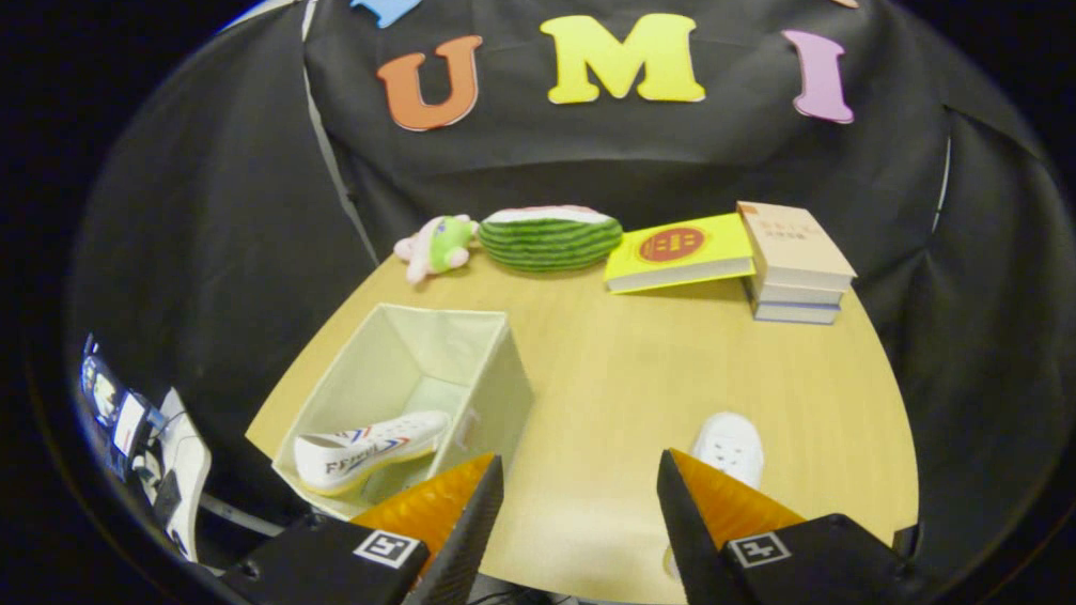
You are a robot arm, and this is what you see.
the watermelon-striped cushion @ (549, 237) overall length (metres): 0.290
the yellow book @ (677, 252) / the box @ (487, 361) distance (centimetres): 42.6
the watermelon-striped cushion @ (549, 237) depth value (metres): 0.627
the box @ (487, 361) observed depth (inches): 13.0
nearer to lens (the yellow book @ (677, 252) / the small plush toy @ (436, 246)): yellow book
